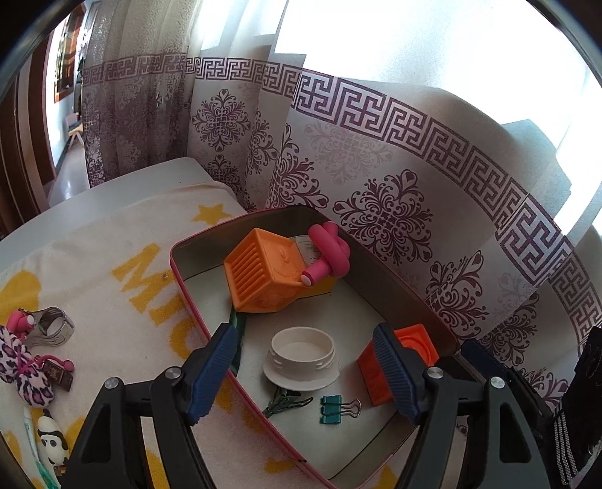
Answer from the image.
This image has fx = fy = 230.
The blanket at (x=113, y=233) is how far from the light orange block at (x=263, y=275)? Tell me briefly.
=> Roughly 0.252 m.
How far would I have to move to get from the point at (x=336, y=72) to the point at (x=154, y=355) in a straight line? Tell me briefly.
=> ~0.310 m
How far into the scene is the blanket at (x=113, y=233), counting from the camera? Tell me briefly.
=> Maybe 0.242 m.
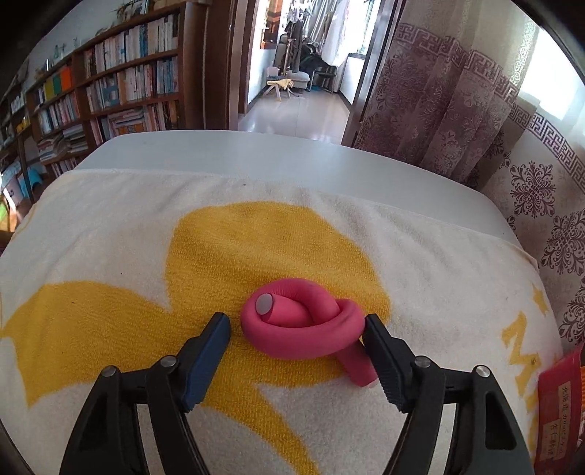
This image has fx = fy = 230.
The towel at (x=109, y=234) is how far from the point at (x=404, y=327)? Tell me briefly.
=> Roughly 0.239 m.
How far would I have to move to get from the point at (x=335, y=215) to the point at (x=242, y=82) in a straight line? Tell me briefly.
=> ~2.344 m
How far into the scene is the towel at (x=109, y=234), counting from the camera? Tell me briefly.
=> Maybe 0.141 m.
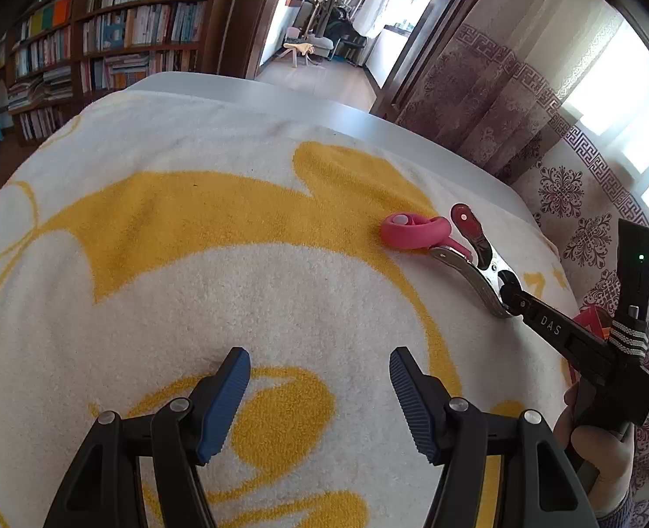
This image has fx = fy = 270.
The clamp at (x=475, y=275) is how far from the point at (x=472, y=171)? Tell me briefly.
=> Roughly 0.322 m.
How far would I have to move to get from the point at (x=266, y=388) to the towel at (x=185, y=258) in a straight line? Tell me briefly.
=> ~0.085 m
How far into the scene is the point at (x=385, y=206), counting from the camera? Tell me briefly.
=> Maybe 0.231 m.
